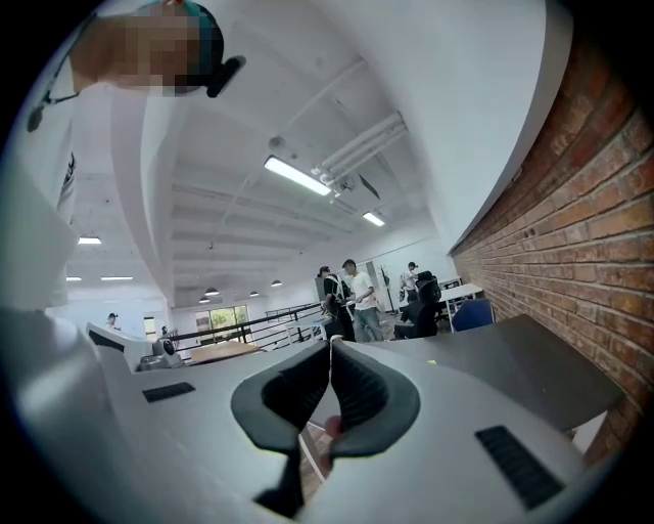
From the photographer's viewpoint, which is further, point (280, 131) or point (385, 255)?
point (385, 255)

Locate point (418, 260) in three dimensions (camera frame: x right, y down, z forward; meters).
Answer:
(3.127, -0.185, 5.132)

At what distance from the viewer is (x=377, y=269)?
6175 millimetres

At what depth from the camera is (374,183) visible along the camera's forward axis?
10.940 ft

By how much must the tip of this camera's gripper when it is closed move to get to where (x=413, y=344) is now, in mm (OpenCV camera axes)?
(553, 470, 791)

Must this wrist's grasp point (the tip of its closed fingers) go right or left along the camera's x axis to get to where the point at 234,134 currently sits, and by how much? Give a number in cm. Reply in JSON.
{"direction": "left", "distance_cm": 135.3}

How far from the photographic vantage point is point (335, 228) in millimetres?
5691

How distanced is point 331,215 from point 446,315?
417.6 centimetres

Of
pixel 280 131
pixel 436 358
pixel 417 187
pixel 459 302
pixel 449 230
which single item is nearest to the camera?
pixel 436 358

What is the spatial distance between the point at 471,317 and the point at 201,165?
4.07 m

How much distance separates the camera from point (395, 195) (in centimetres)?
395.7

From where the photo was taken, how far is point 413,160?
98.19 inches

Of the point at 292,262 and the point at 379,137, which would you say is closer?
the point at 379,137

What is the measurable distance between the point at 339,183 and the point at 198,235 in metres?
4.22

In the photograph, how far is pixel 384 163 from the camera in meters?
2.59

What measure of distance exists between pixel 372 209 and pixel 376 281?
316.8cm

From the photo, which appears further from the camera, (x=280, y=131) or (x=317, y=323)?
(x=317, y=323)

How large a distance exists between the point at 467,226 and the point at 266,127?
2.60 m

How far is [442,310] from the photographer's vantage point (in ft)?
10.05

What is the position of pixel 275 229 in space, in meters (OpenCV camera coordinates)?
(-1.768, -1.139, 4.708)

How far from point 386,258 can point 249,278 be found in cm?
575.1

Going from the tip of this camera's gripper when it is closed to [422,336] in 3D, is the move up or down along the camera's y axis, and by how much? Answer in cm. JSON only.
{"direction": "down", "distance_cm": 56.1}

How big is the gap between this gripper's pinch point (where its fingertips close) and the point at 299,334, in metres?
4.30

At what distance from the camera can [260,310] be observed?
5.94 metres

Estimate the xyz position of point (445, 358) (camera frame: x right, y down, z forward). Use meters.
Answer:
(0.558, 0.456, 0.591)

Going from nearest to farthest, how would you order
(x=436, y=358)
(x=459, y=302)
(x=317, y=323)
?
(x=436, y=358)
(x=459, y=302)
(x=317, y=323)

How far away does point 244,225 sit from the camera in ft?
12.76
